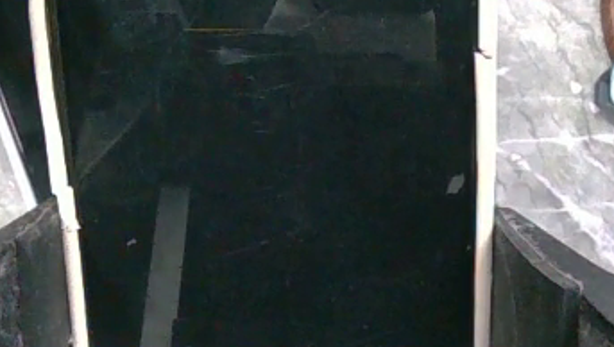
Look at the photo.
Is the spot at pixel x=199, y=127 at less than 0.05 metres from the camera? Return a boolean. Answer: false
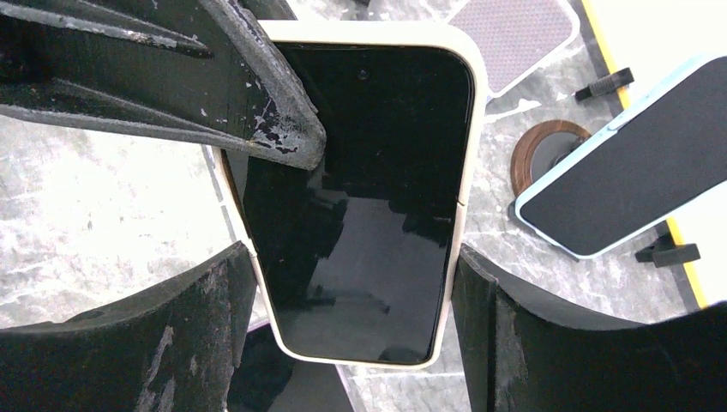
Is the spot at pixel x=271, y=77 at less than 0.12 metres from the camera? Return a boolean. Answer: true
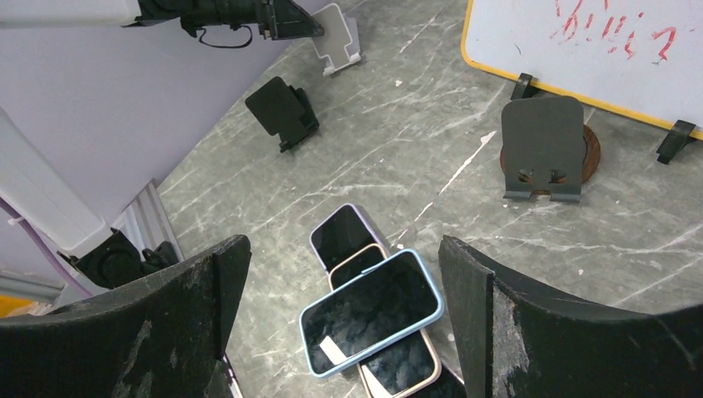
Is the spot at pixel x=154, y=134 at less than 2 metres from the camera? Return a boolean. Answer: true
